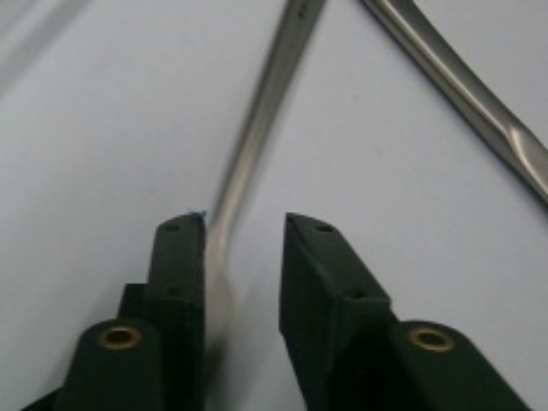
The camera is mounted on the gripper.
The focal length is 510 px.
Query: I want the one farther from the camera, the surface at x=86, y=303 or the fork at x=261, y=107.
Result: fork at x=261, y=107
Query: I want the one farther from the camera, the surface at x=374, y=268 or the surface at x=440, y=152.
Result: surface at x=440, y=152
Query: I want the one farther from the camera, the surface at x=131, y=15 or the surface at x=253, y=161.
Result: surface at x=131, y=15
Query: Does the gap between the lens and the surface at x=537, y=107 exceed 15 inches? True or false?
Result: false
Query: How much distance separates the camera from the surface at x=31, y=22 in inches? Leave out the unit.
Result: 6.8
Query: How far are the surface at x=537, y=107 and the fork at x=261, y=107 from each other in inches? Leave out the unit.
Result: 3.4
Query: Roughly how far is the surface at x=374, y=268 from the surface at x=440, y=152 in the actual scene in inches? Leave out the unit.
Result: 1.8
